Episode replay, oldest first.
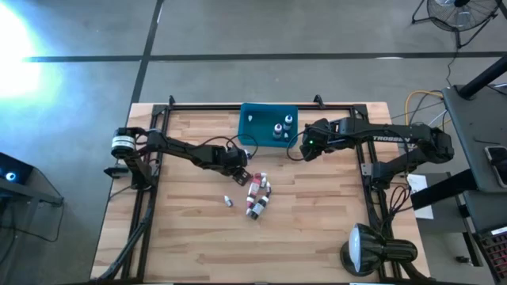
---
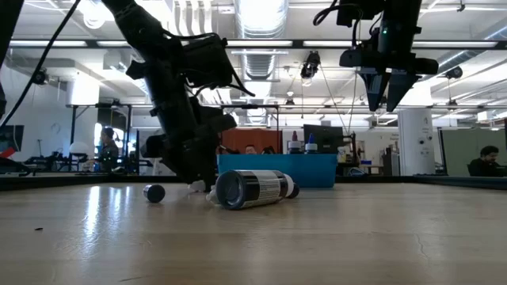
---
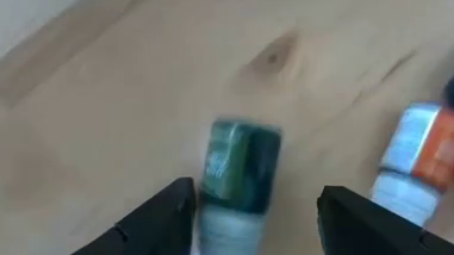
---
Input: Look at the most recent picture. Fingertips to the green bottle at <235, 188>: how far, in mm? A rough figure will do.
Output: The gap is 14 mm.
